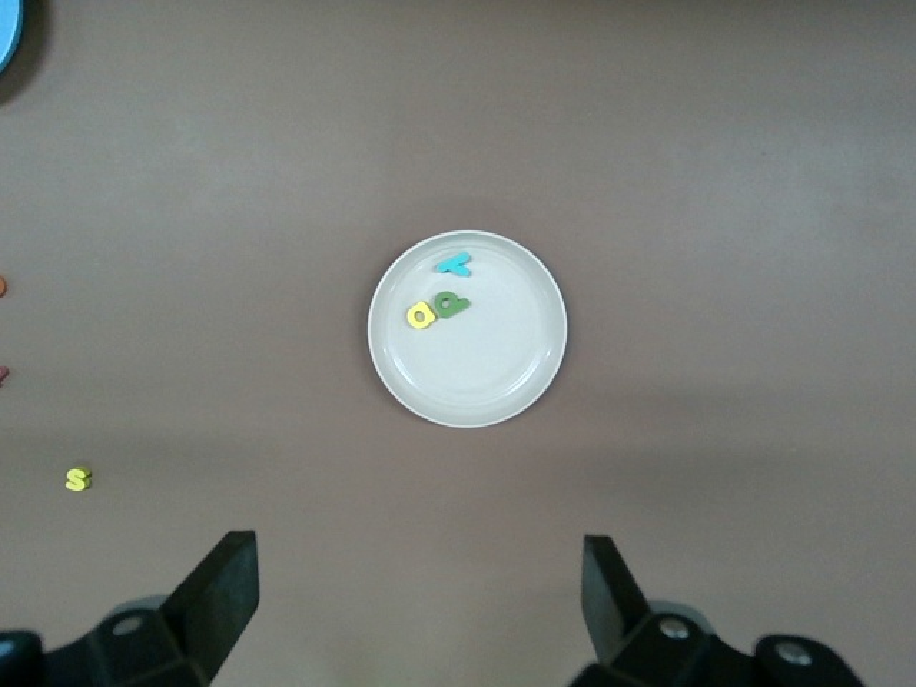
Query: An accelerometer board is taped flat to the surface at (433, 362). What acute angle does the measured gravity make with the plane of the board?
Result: 88 degrees
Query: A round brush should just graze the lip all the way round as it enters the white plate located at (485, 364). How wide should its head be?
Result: 7 inches
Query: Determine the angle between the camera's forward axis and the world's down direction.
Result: 9 degrees
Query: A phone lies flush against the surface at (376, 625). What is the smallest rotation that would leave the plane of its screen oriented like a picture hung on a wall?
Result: 90 degrees
